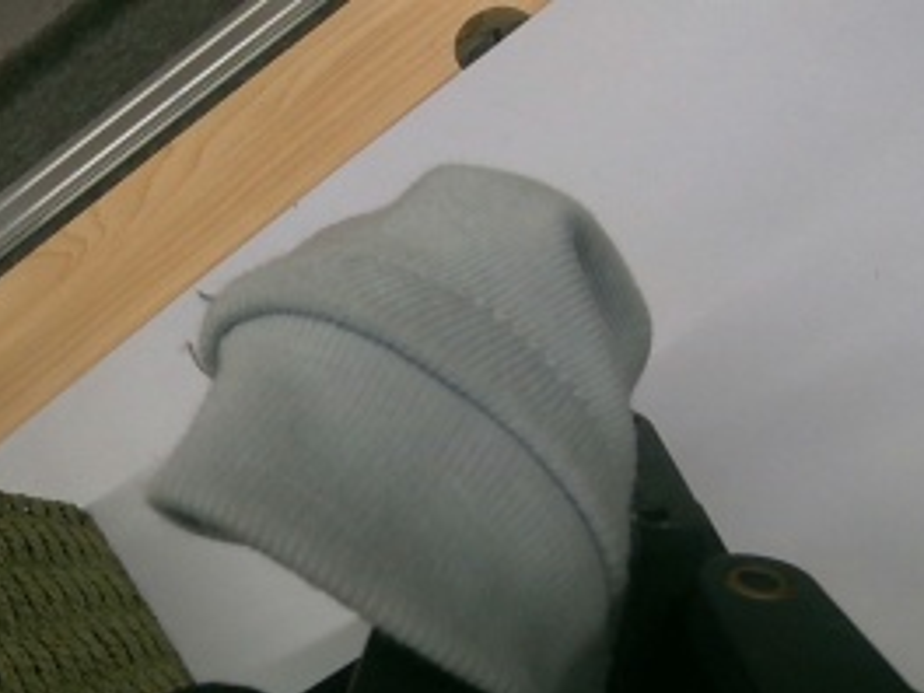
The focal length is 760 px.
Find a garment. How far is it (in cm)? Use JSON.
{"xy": [407, 449], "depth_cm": 7.0}
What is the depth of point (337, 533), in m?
0.068
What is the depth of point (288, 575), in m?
0.352
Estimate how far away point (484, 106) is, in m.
0.392
